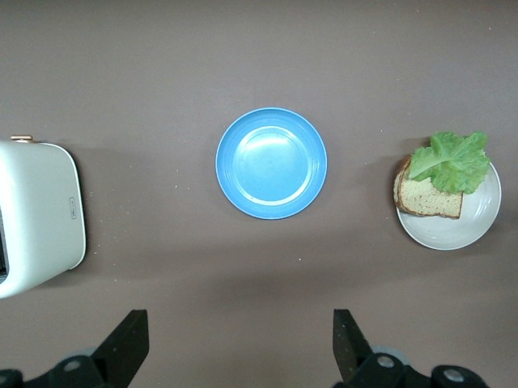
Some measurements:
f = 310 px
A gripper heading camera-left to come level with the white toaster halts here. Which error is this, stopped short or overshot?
stopped short
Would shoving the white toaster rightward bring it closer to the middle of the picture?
yes
